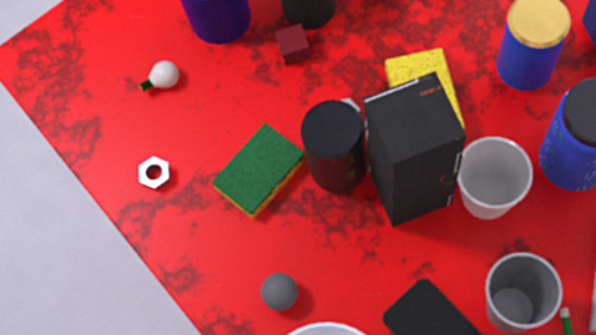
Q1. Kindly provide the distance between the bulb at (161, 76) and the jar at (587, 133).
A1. 48.8 cm.

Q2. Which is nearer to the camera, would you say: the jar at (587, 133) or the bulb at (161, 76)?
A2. The jar.

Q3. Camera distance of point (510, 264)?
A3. 91.5 cm.

